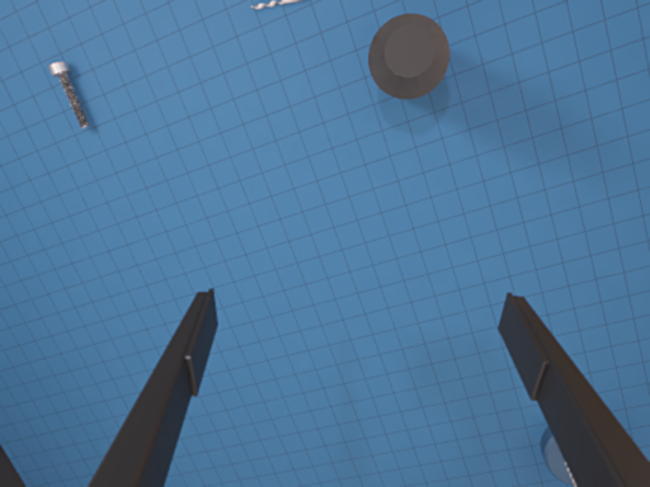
> Of the bottle near (409, 56) and the bolt near (69, 90), which one is farther from the camera?
bolt
> Where along the depth axis is the spot at (226, 102), counting from the camera, in cm? Digits only.
50
> Work out how far the spot at (147, 214) is from the camera's viewpoint. Give it in cm. Digits only.
55
> Measure the bolt near (69, 90) to the bottle near (409, 56), straight line. Give it in cm. Digits only.
39
> From where this photo was taken, how far away is the spot at (507, 179), in cm? Digits only.
48
> Give me the range from the camera to the spot at (489, 99). Give it in cm. Digits only.
46
> Which of the spot at (5, 439) and the spot at (425, 471) is at the greater distance from the camera?
spot at (5, 439)
